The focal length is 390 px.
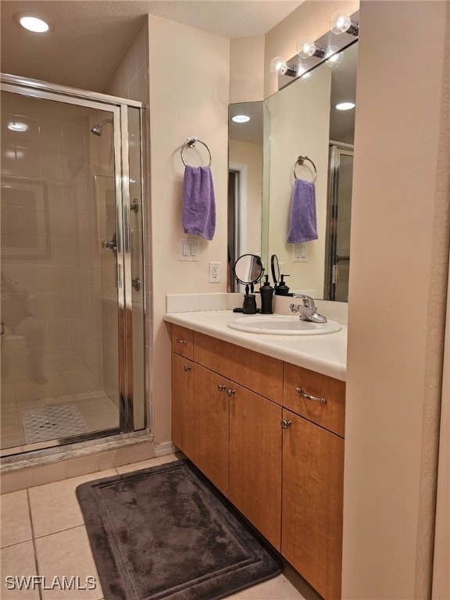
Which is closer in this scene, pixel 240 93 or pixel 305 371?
pixel 305 371

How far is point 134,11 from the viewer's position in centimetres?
205

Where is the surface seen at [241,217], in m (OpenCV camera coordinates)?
(0.10, -0.50, 2.39)

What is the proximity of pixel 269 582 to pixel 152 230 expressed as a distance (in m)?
1.67

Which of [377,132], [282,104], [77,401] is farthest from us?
[77,401]

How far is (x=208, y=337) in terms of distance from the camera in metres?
1.79

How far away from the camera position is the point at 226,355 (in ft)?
5.39

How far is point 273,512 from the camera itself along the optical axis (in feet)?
4.51

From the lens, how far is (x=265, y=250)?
7.61ft

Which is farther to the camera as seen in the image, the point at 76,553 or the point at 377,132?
the point at 76,553

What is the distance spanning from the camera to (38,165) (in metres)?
2.78

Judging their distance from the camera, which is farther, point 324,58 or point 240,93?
point 240,93

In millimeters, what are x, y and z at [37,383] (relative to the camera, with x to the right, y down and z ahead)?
(-1341, 594, 2803)

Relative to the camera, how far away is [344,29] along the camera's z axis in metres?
1.71

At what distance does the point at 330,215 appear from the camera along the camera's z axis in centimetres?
189

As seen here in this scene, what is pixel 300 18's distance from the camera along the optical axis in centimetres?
202

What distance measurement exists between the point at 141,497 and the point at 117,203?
5.12ft

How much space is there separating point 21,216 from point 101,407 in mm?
1445

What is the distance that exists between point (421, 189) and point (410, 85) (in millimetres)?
196

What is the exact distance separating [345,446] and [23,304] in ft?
8.22

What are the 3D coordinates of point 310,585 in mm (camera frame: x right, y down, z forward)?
(271, 903, 1242)

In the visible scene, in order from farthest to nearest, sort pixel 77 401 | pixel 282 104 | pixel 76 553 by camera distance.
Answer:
pixel 77 401 → pixel 282 104 → pixel 76 553

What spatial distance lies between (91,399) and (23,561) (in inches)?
49.8
